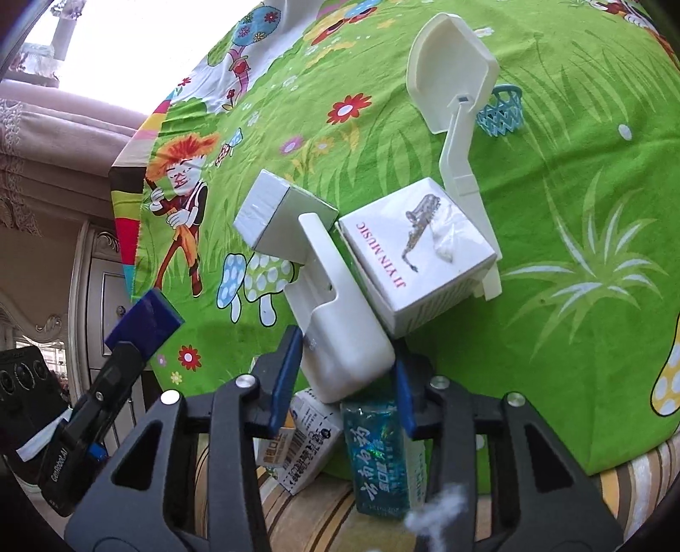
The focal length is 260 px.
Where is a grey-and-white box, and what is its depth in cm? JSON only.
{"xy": [276, 212], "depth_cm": 12.8}
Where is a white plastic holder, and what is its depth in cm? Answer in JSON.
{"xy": [335, 322], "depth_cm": 9.3}
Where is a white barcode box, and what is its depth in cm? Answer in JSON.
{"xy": [307, 445], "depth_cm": 11.6}
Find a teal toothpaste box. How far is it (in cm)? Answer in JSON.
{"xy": [378, 458], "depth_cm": 9.1}
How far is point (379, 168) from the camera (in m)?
0.15
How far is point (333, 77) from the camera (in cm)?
19.5
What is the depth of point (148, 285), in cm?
28.6
